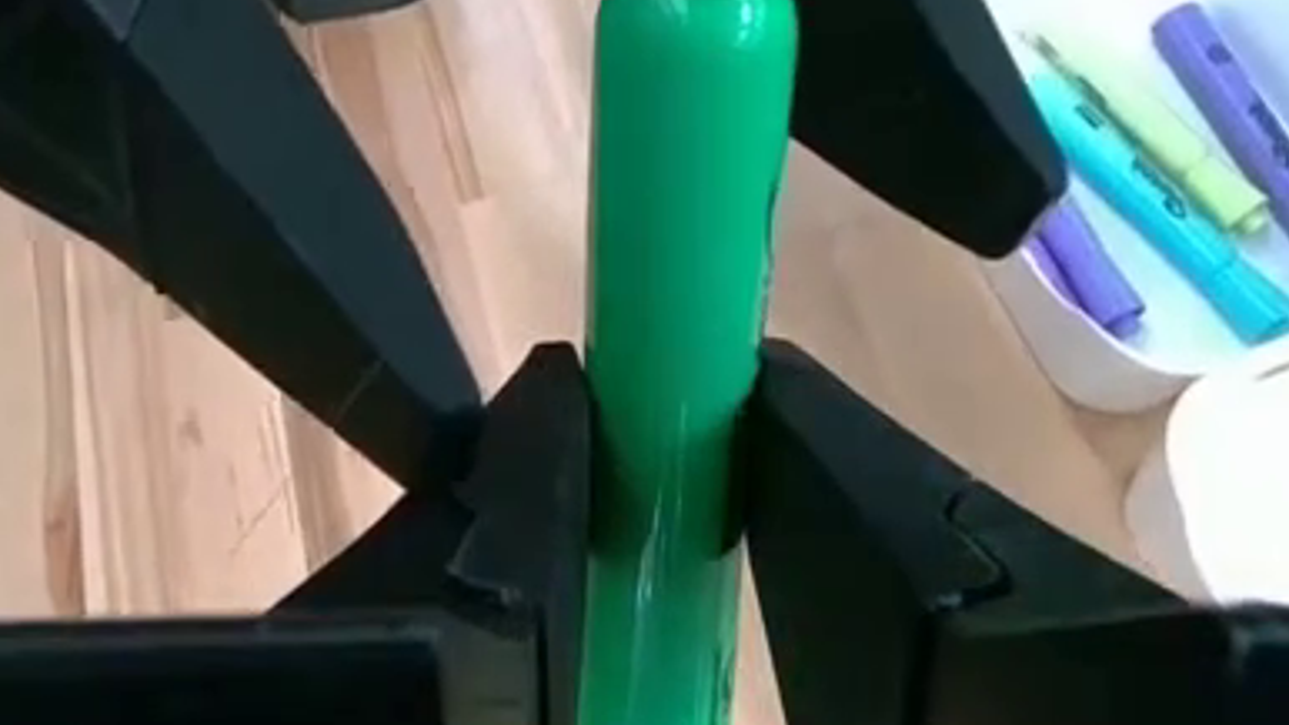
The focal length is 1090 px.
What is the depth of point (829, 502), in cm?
7.4
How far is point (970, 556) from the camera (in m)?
0.064
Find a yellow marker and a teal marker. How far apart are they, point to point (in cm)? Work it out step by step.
Yellow marker: pixel (1233, 202), depth: about 36.9 cm
Teal marker: pixel (1257, 305), depth: about 35.5 cm
Gap in the image plane: about 3.4 cm
Depth gap = 36.9 - 35.5 = 1.4 cm
Distance = sqrt(gap in the image plane^2 + depth gap^2) = sqrt(3.4^2 + 1.4^2) = 3.7 cm
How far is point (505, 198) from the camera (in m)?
0.451
